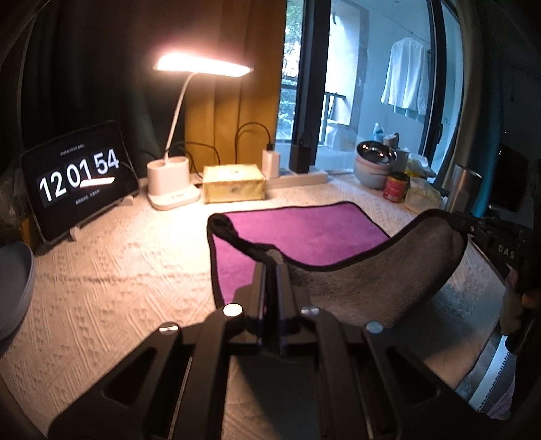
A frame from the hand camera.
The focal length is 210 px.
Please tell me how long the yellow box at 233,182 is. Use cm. 12.3cm
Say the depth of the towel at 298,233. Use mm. 330mm
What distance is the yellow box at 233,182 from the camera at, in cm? 38.7cm
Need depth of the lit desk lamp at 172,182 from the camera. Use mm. 392mm
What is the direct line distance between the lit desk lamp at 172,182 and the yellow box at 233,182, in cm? 13.3cm
